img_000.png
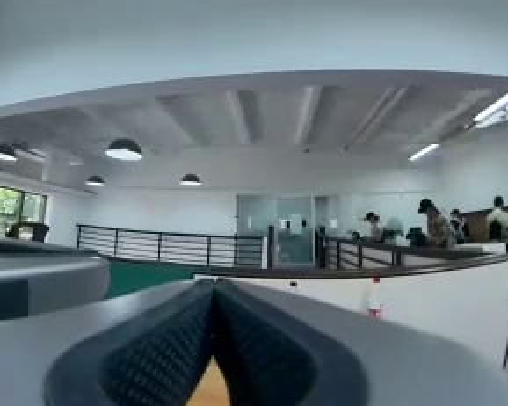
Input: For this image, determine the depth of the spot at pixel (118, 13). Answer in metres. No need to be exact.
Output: 1.6 metres
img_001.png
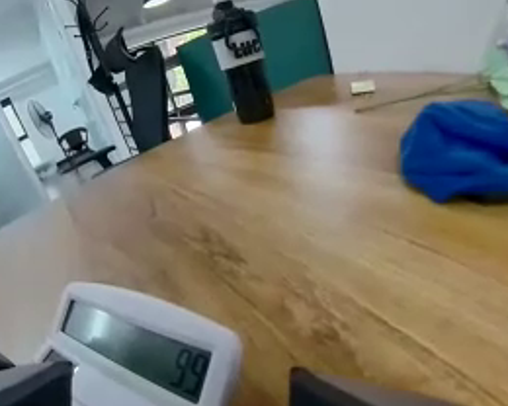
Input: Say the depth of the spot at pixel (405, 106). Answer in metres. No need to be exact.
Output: 0.4 metres
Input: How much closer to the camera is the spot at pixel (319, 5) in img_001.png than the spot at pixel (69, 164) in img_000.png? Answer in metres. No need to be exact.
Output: 4.5 metres
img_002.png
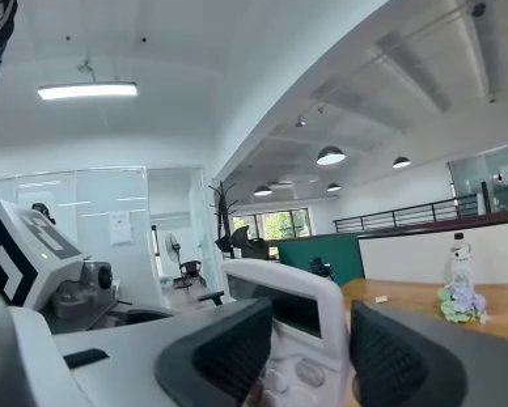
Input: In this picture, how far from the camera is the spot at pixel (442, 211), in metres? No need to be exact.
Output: 3.8 metres
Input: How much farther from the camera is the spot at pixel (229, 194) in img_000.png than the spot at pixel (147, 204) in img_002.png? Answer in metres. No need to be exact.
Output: 3.5 metres
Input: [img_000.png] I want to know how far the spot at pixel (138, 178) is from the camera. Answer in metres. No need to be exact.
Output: 6.6 metres
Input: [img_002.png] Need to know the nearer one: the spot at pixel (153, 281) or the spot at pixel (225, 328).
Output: the spot at pixel (225, 328)
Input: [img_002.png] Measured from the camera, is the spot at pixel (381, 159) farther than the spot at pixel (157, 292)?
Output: yes
